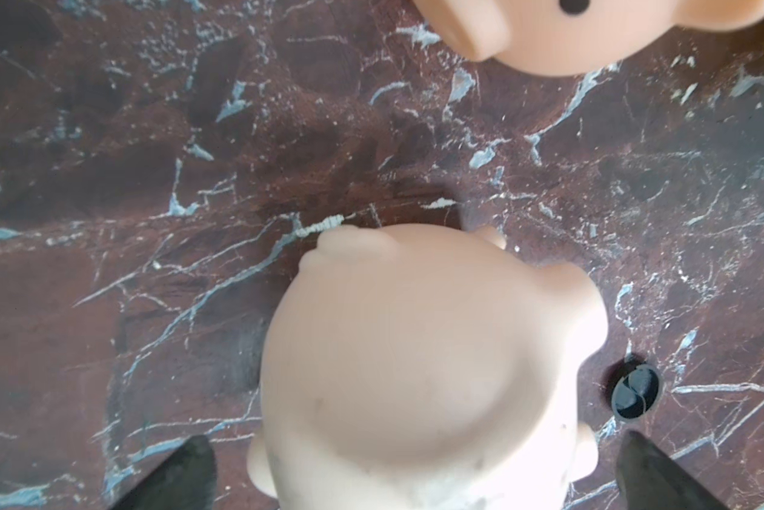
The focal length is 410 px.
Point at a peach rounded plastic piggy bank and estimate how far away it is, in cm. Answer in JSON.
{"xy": [421, 449], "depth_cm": 9.2}
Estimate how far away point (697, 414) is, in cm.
27.0
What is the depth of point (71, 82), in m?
0.141
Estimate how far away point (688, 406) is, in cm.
26.5
